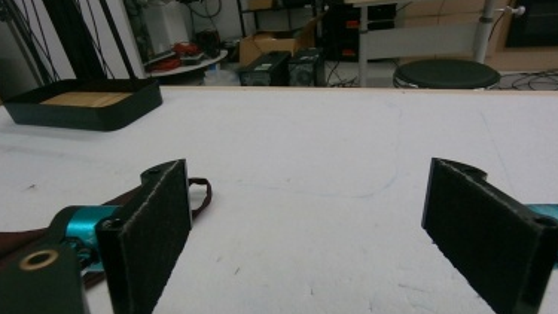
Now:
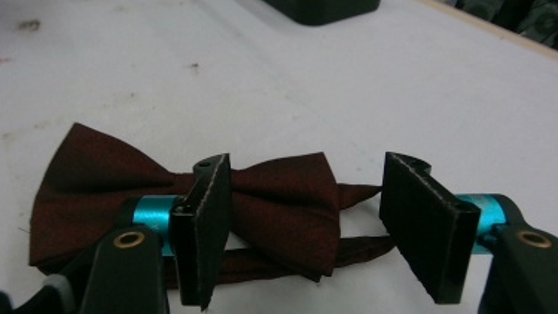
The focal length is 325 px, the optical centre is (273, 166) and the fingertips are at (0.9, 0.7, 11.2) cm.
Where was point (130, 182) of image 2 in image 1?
[11, 248]
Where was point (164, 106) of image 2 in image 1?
[17, 219]
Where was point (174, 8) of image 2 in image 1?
out of view
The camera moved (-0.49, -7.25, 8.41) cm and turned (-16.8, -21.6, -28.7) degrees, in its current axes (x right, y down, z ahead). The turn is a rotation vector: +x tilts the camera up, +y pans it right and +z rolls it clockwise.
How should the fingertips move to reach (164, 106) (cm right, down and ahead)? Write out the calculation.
In image 1: (17, 219)
Lens distortion: small
Without the rotation = (17, 219) rotated by (16.8, 21.6, 28.7) degrees = (193, 41)
Parallax in y = 41 − 106 = -65 px
Pixels from centre = 41 − 166 = -125 px
Depth = (focal length × move down − pixels from centre × move ahead) ÷ parallax = (325 × (-7.25) − (-125) × 8.41) ÷ (-65) = (-2356.25 − (-1051.25)) ÷ (-65) = -1305 ÷ (-65) = 20.1 cm
Right of the camera = (x − centre x) × depth ÷ focal length = (164 − 273) × 20.1 ÷ 325 = -6.7 cm
Down from the camera = (y − centre y) × depth ÷ focal length = (106 − 166) × 20.1 ÷ 325 = -3.7 cm
From the fingertips = (right, down, depth) − fingertips = (-6.7, -3.7, 20.1) − (0.9, 0.7, 11.2) = (-7.6, -4.4, 8.9) cm
Would closing now pinch that exact spot? no
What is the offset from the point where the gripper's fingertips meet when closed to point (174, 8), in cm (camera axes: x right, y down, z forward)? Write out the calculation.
In image 1: out of view, so can't triangulate
Estimated depth ≈ 30.0 cm
Right of the camera = (x − centre x) × depth ÷ focal length = (174 − 273) × 30.0 ÷ 325 = -9.1 cm
Down from the camera = (y − centre y) × depth ÷ focal length = (8 − 166) × 30.0 ÷ 325 = -14.6 cm
From the fingertips = (right, down, depth) − fingertips = (-9.1, -14.6, 30.0) − (0.9, 0.7, 11.2) = (-10.0, -15.3, 18.8) cm
Would closing now pinch that exact spot? no
